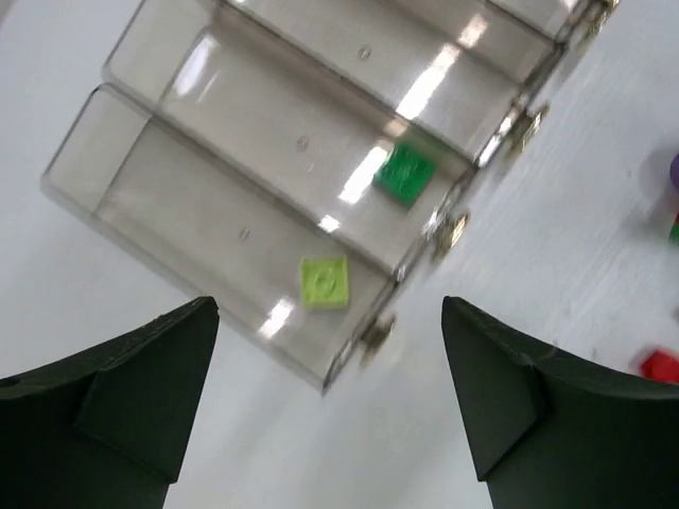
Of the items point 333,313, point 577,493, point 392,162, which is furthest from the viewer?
point 333,313

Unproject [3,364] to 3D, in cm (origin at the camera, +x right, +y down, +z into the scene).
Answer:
(-27.7, 8.5, 33.6)

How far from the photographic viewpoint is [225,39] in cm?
30.5

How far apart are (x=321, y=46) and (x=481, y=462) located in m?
0.29

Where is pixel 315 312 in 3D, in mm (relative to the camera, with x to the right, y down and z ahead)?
(-20, 38, 307)

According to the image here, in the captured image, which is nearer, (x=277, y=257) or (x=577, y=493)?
(x=577, y=493)

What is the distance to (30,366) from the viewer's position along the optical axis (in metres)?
0.33

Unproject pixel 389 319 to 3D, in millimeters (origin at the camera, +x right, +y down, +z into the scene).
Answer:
(34, 43, 302)

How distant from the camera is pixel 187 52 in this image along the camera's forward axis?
0.31 m

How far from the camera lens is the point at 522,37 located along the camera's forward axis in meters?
0.28

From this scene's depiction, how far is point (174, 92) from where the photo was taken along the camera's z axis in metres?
0.31

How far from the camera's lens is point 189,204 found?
1.030 feet

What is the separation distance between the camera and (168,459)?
0.11 m

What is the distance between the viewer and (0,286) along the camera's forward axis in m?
0.33

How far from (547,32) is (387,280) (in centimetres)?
20.4

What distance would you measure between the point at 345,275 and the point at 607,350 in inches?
7.51

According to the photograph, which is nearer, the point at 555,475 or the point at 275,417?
the point at 555,475

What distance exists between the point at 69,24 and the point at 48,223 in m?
0.15

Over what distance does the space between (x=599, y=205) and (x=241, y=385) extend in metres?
0.29

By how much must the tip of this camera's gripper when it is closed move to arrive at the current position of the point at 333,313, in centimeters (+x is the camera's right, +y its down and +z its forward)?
(-0.1, 2.3, 15.7)

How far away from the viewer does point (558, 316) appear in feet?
0.95

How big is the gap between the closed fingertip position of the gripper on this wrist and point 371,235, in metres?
0.16

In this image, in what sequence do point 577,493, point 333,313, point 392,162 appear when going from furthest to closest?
point 333,313 > point 392,162 > point 577,493

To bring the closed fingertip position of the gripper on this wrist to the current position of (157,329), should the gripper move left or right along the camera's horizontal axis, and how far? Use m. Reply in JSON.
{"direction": "left", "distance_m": 0.044}

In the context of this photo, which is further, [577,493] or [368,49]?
[368,49]

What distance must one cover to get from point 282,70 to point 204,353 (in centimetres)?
23.6

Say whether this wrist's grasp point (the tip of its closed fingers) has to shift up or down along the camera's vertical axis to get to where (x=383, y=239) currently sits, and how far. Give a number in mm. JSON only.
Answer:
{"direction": "up", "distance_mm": 32}
